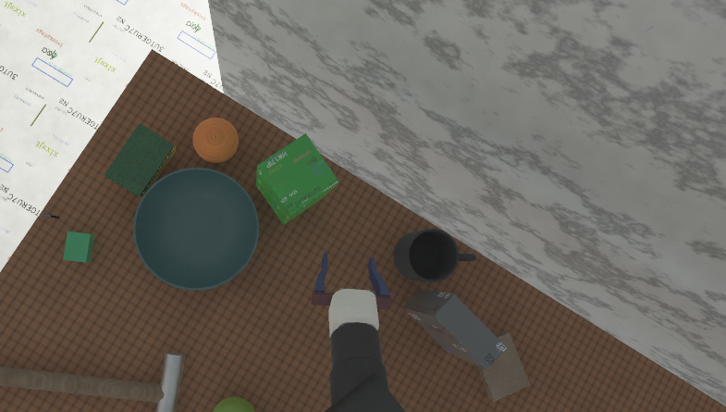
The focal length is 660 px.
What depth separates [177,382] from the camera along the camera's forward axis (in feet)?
2.919

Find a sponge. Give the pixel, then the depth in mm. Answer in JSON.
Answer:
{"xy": [141, 161], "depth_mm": 893}

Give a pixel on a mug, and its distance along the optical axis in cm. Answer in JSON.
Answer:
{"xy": [428, 255], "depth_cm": 98.2}

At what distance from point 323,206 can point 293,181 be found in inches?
8.03

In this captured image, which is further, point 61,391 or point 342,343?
point 61,391

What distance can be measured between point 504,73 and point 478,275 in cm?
34.3

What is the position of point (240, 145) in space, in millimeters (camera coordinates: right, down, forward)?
(-177, -87, 955)

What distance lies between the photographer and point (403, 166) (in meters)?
1.393

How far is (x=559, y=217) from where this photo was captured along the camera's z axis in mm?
1142

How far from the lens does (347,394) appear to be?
686mm

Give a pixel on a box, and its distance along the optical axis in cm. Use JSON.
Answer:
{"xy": [294, 179], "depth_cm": 76.7}

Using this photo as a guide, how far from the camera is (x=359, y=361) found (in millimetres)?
714

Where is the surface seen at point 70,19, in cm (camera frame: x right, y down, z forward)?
(-75.8, -48.2, 170.1)

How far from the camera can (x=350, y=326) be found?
75.2 centimetres

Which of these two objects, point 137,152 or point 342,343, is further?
point 137,152

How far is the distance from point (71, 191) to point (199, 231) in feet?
0.601

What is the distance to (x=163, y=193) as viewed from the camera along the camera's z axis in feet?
2.979

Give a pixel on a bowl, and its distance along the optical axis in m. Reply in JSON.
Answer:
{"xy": [196, 229], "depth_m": 0.930}

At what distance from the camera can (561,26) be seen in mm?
625

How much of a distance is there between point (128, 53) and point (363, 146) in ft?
2.410
